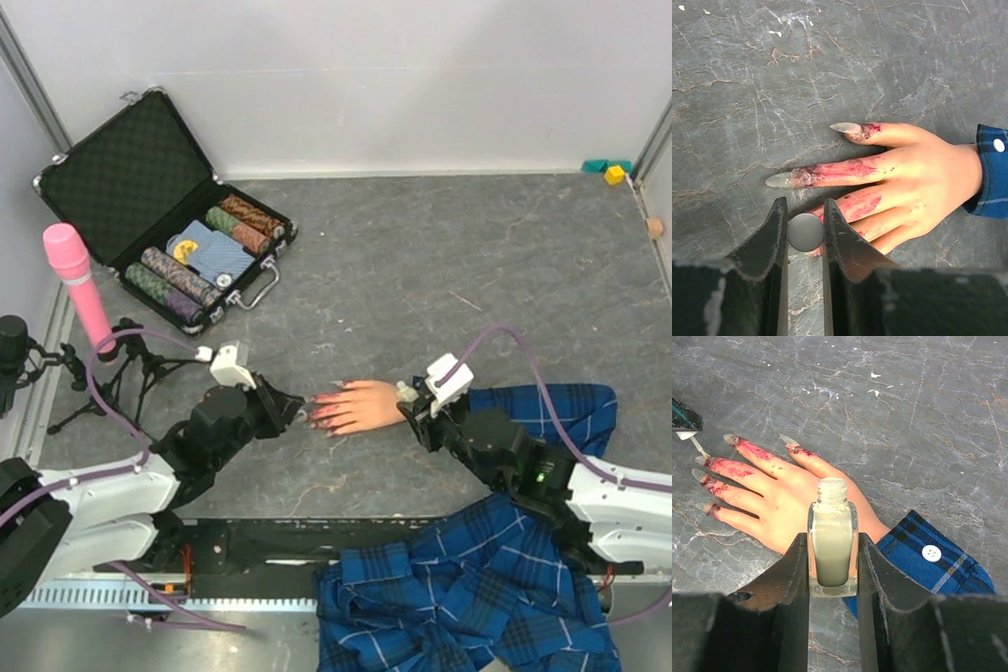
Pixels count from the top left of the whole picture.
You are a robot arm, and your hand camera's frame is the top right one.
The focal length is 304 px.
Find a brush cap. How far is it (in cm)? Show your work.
Position in the image: (806, 232)
Edges: (806, 213), (806, 252)
Size in pixels = 252 - 213 = 39 px
Actual size ~ 1.6 cm
Distance from the camera = focal length * actual size / size in pixels = 304 * 1.6 / 39 = 12.5 cm
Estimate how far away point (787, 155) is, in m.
0.191
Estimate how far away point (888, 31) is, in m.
0.271
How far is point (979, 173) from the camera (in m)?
0.253
